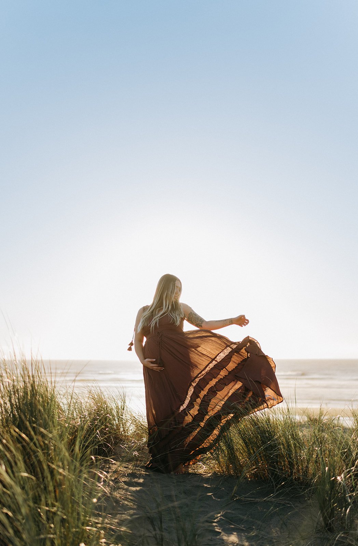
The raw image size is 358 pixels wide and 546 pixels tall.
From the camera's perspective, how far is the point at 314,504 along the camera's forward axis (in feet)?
9.39

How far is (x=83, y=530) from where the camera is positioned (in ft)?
6.44

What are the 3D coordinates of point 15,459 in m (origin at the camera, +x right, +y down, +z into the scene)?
(-0.95, 1.09, 2.29)

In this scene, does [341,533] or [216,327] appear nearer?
[341,533]

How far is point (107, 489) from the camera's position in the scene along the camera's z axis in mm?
2916

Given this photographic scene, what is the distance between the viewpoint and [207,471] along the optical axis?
12.7 ft

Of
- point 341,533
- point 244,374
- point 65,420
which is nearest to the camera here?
point 341,533

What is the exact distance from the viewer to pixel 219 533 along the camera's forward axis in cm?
258

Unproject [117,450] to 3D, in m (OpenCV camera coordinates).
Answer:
(-0.66, 1.91, 4.23)

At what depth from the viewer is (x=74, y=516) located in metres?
1.97

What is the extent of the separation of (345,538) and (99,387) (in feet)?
12.2

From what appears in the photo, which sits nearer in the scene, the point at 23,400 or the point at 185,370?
the point at 23,400

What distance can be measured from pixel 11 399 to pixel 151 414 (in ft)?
5.94

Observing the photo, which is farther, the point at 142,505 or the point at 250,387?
the point at 250,387

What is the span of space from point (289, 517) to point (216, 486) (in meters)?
0.76

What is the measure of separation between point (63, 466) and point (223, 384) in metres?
2.01

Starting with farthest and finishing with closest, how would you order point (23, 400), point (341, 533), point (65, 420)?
point (65, 420), point (23, 400), point (341, 533)

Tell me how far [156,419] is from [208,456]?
0.64 metres

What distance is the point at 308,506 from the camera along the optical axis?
289 cm

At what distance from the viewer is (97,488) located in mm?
2533

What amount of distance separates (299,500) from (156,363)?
72.3 inches

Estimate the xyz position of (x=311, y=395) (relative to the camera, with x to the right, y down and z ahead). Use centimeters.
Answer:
(579, 536, 1722)

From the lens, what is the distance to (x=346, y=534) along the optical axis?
8.02 feet
